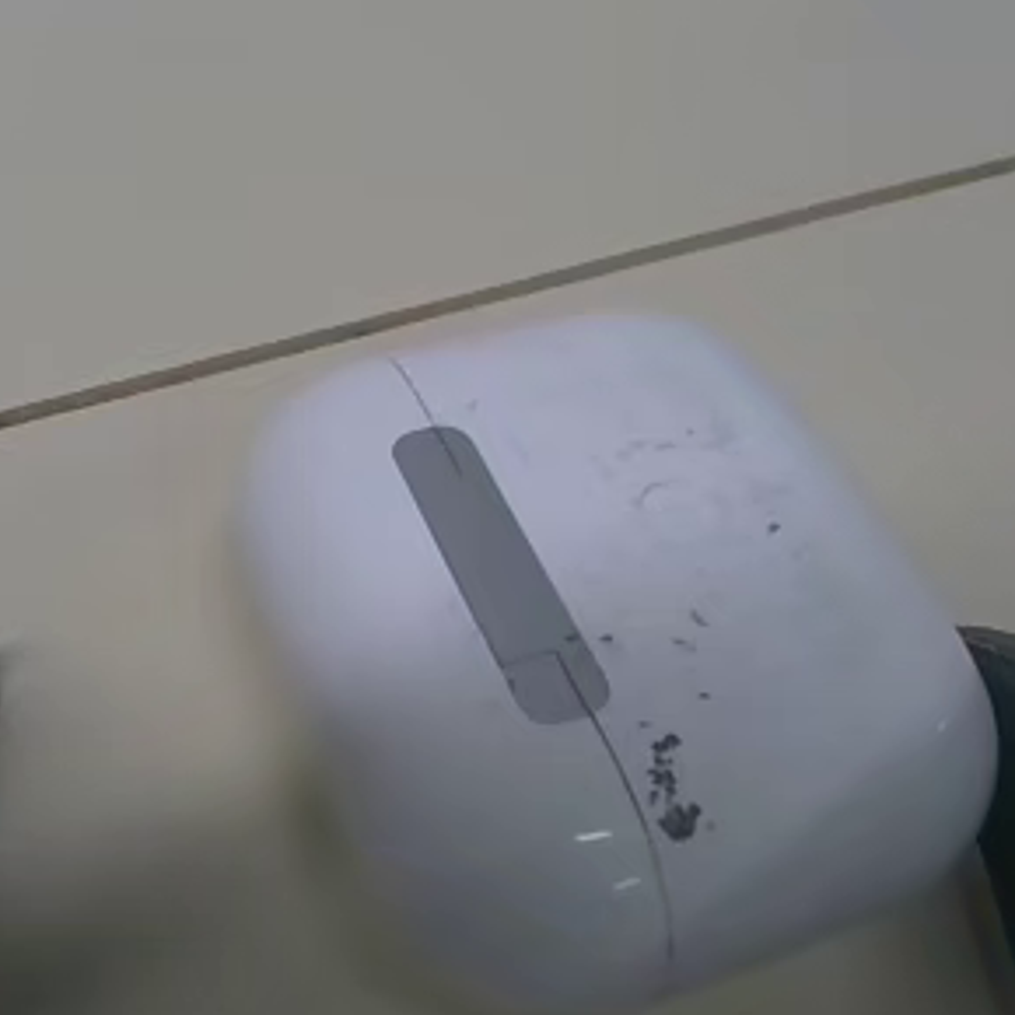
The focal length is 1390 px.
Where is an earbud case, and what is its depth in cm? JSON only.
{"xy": [603, 652], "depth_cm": 8.5}
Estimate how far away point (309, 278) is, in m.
0.131
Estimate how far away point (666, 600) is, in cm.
8.8
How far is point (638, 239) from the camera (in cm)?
13.7
